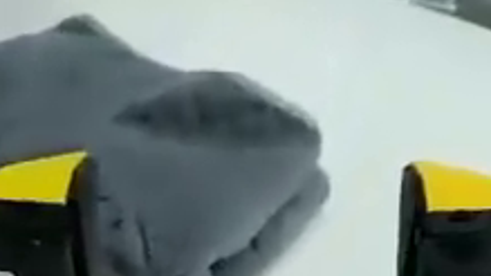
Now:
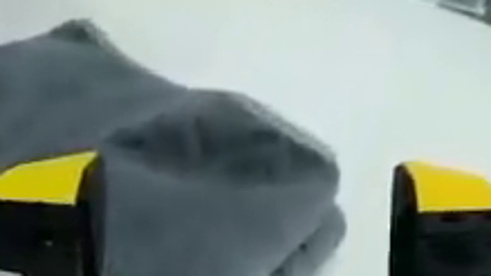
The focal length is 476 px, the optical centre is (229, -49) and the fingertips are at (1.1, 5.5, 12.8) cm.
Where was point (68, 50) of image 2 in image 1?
[72, 42]
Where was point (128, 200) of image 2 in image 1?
[137, 162]
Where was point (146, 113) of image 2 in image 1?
[148, 93]
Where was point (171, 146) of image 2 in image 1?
[172, 117]
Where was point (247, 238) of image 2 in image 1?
[244, 191]
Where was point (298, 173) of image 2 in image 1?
[284, 138]
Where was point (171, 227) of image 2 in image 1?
[177, 182]
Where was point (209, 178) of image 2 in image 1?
[207, 142]
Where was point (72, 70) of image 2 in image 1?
[78, 59]
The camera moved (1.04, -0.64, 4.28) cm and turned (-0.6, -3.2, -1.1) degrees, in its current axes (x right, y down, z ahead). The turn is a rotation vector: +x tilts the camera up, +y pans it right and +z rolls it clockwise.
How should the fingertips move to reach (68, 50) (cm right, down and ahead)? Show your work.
Same point in image 1: (72, 42)
Lens distortion: significant, but it mostly cancels in the depth
Without the rotation = (72, 42) rotated by (0.6, 3.2, 1.1) degrees = (100, 33)
Parallax in x = 100 - 68 = 32 px
Pixels from centre = 100 - 229 = -129 px
Depth = (focal length × move right - pixels from centre × move ahead) / parallax = (476 × 1.04 - (-129) × 4.28) / 32 = (495.04 - (-552.12)) / 32 = 1047.16 / 32 = 32.7 cm
Right of the camera ≈ -11.8 cm
Down from the camera ≈ 7.2 cm
From the fingertips = (right, down, depth) - fingertips = (-11.8, 7.2, 32.7) - (1.1, 5.5, 12.8) = (-12.9, 1.7, 19.9) cm
Is that point where the fingertips would close? no
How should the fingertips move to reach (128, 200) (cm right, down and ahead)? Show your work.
Same point in image 1: (137, 162)
Lens distortion: too large to triangulate
Depth by eye ≈ 20.4 cm
Right of the camera ≈ -4.9 cm
Down from the camera ≈ 12.1 cm
From the fingertips = (right, down, depth) - fingertips = (-4.9, 12.1, 20.4) - (1.1, 5.5, 12.8) = (-6.0, 6.6, 7.6) cm
Is that point where the fingertips would close? no
